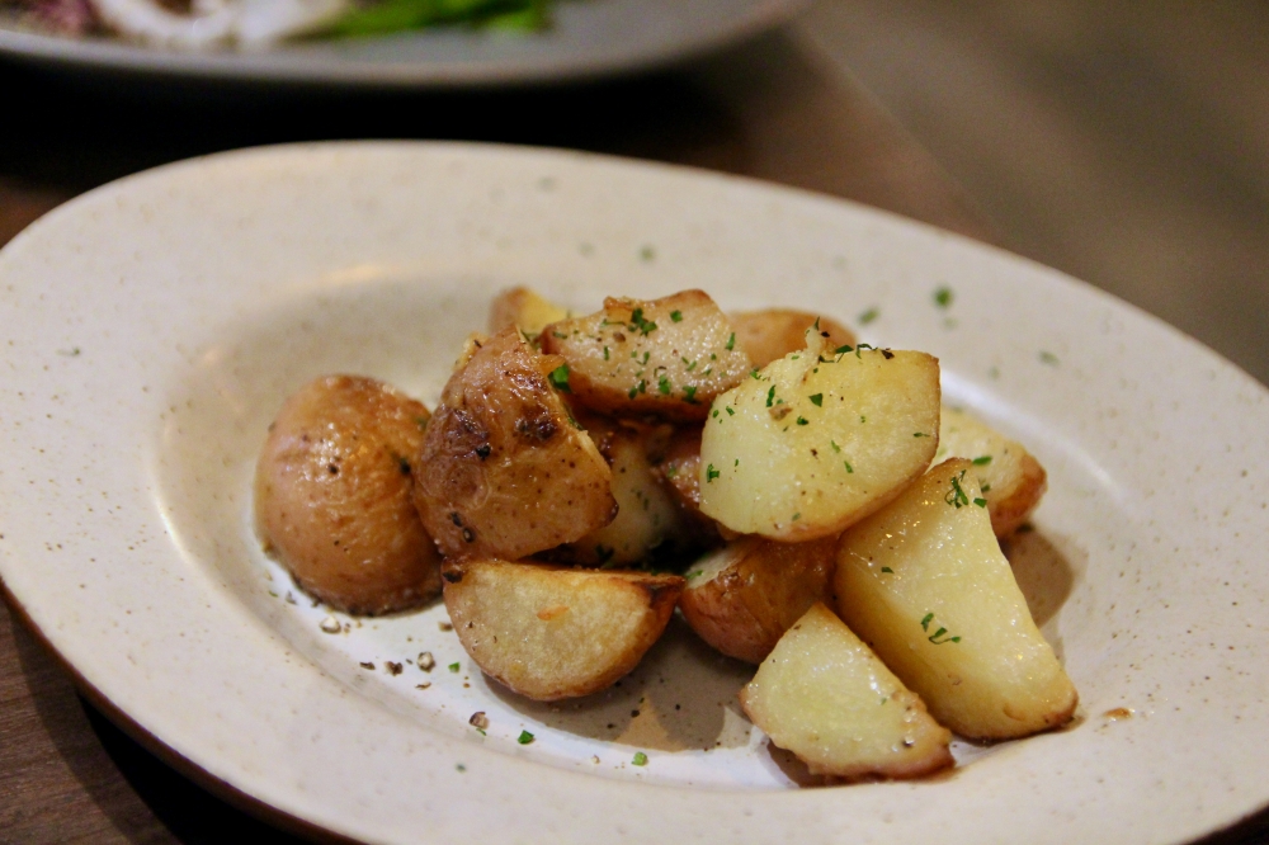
What distance separates the golden brown potato skin at (556, 622) from the camera in inches? Round it. Around 10 inches.
Quick one: depth of the potato chunk with white flesh at (952, 610) in inches? Round it. Around 10 inches.
Is the small whole potato at (347, 495) more than 8 inches from where the picture was taken? Write 1 for yes and 0 for no. 1
At what distance from the camera does point (769, 451) appear in inches? Round it. Around 10 inches.
Tell me the distance from the viewpoint to point (182, 586). Give it in inches. Round it. Around 10 inches.
what is distance of point (638, 697) to the camera
Give it in inches. Round it. Around 11 inches.
what is distance of point (1208, 717) to the camera
Give it in inches. Round it. Around 10 inches.
